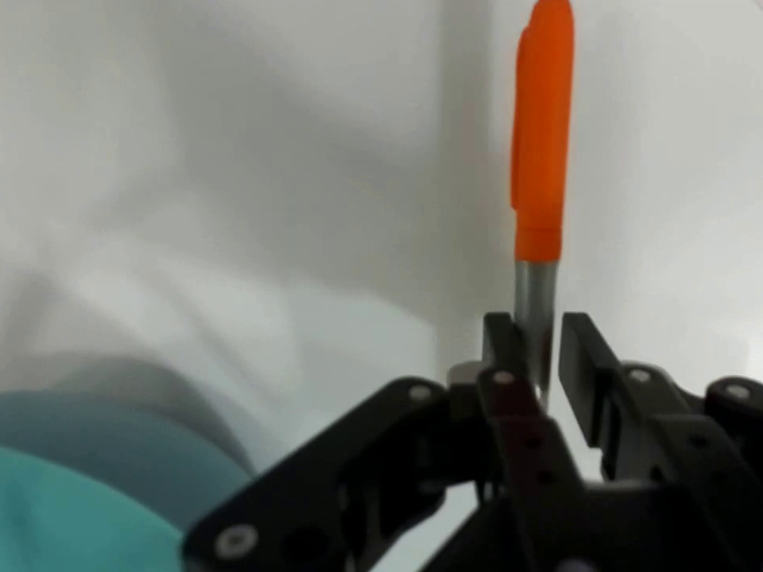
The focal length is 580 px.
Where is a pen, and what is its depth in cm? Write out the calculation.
Location: (542, 54)
Endpoints: (510, 201), (563, 204)
Apparent span = sqrt((563 - 510)**2 + (204 - 201)**2) = 53 px
Physical span ~ 1.4 cm
Depth = focal length * physical span / apparent span = 580 * 1.4 / 53 = 15.3 cm
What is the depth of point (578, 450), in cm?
20.4
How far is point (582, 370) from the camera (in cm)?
14.8
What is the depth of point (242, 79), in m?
0.17
